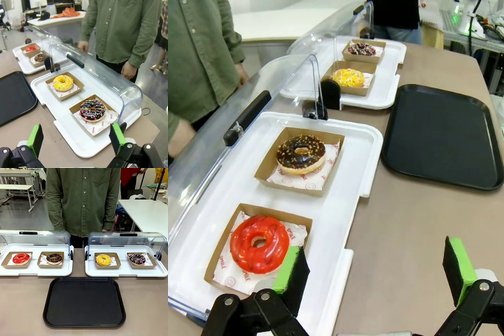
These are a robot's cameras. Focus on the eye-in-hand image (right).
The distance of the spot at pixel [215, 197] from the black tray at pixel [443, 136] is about 498 mm.
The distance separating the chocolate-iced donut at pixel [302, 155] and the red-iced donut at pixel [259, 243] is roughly 182 mm.
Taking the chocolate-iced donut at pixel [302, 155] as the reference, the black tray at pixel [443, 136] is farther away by 72 mm.
